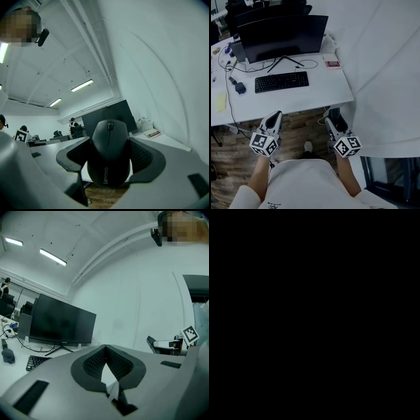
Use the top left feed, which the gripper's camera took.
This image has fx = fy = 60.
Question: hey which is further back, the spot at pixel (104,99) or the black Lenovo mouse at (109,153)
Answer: The spot at pixel (104,99).

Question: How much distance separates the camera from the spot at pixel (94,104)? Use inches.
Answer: 141.0 inches.

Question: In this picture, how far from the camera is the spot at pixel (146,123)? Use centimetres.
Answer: 64.8 centimetres.

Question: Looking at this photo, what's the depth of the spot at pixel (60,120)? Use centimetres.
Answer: 416.1 centimetres.

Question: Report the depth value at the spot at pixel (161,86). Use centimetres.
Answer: 33.0 centimetres.

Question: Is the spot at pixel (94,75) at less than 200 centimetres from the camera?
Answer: No.

